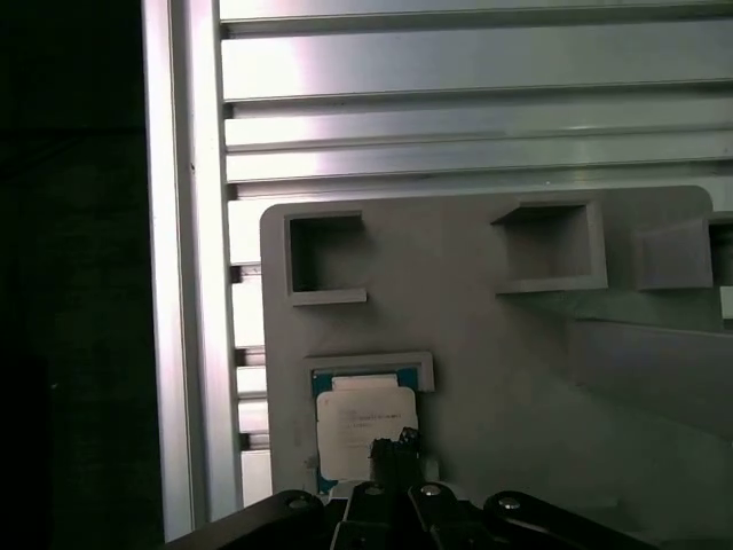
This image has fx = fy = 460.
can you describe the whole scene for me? a black gripper reaches in from the bottom edge toward a chip with a silver lid held in a grey fixture. the fixture has several raised, walled holders and sits on a shiny metal surface with long grooves. the area off to the left is very dark.
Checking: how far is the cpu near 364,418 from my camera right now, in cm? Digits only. 19.5
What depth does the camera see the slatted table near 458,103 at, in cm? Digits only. 22.3
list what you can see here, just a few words cpu, grey fixture, slatted metal surface, black gripper
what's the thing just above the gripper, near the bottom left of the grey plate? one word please cpu
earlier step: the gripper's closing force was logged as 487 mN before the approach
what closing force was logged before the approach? the logged closing force was 487 mN.
